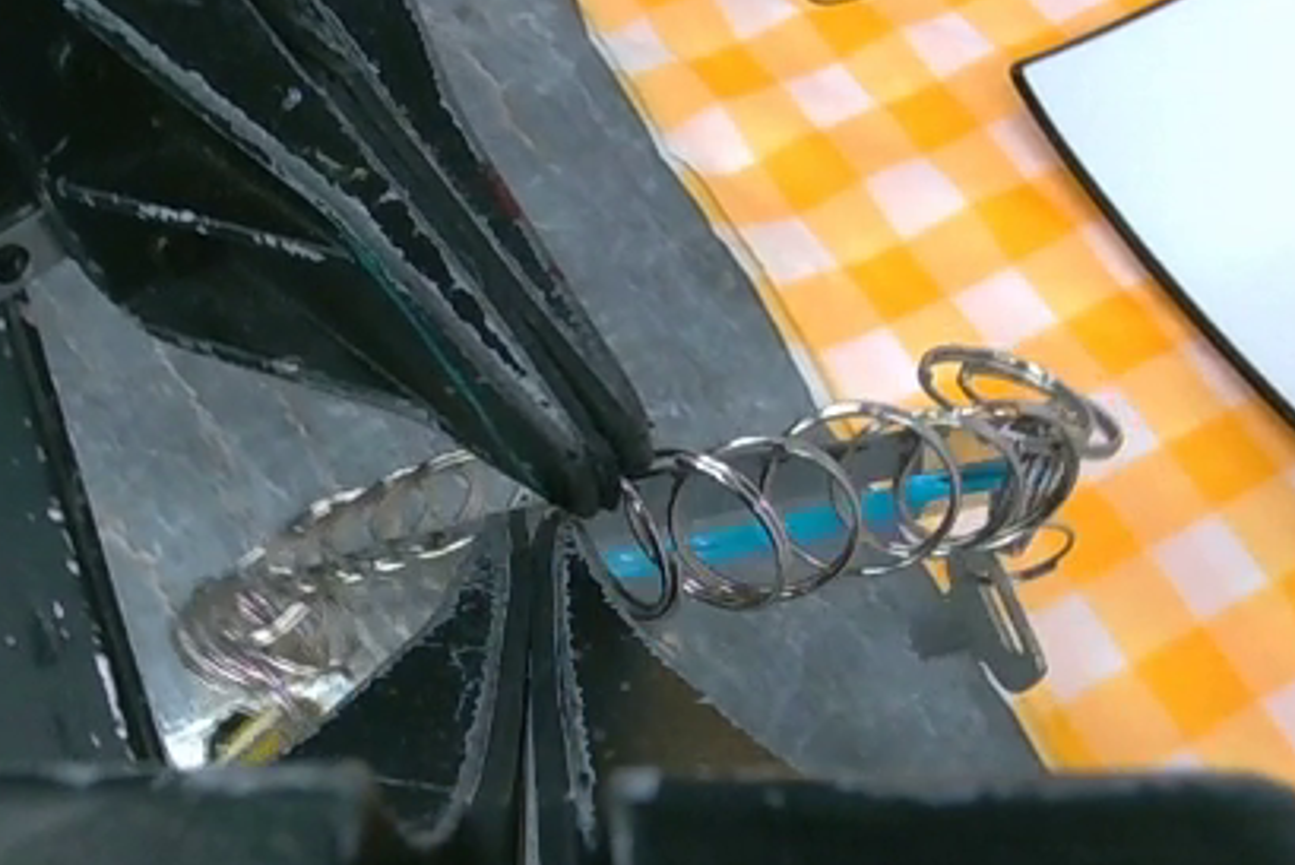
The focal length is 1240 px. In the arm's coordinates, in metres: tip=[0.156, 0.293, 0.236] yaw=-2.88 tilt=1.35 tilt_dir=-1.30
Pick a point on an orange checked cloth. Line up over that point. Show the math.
Orange checked cloth: pixel (1236, 619)
Going straight down, the gripper lands at: (536, 549)
Offset right in the picture ≈ 0.193 m
Offset up in the picture ≈ 0.053 m (measured parallel to the ground, though from here the point appears below the landing spot)
Picture right, in the arm's axes = (cos(yaw), sin(yaw)) = (cos(-2.88), sin(-2.88)) = (-0.966, -0.259)
Picture up, in the arm's axes = (-sin(yaw), cos(yaw)) = (0.259, -0.966)
Move = offset right × picture right + offset up × picture up = 0.193 × (-0.966, -0.259) + 0.053 × (0.259, -0.966) = (-0.173, -0.101) m
New position = tip + move = (0.156, 0.293) + (-0.173, -0.101) = (-0.017, 0.192) m
Distance to move = √((-0.173)² + (-0.101)²) = 0.200 m
Lined up already (within 0.02 m)? 0.200 ≥ 0.02, so no
